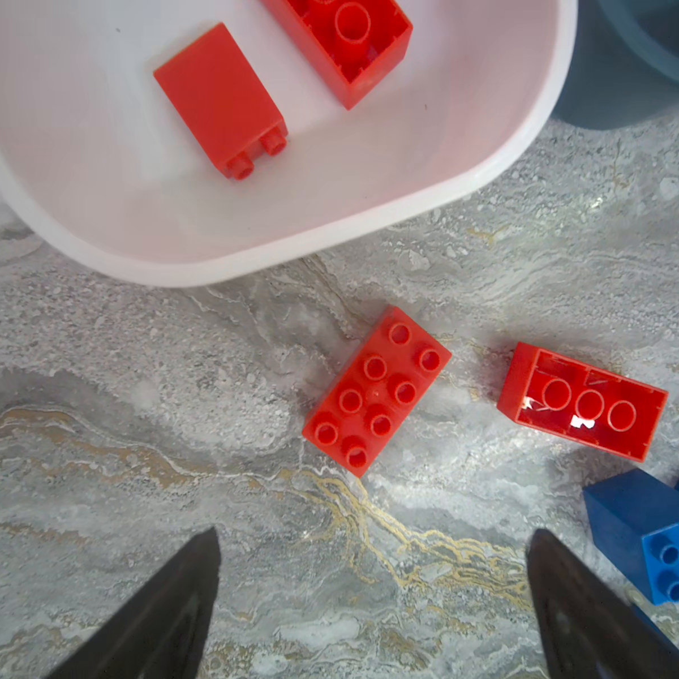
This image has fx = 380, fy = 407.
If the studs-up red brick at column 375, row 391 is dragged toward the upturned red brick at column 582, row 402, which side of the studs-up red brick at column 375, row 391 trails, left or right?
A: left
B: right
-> A
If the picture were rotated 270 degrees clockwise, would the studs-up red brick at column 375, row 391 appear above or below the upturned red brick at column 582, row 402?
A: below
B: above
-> A
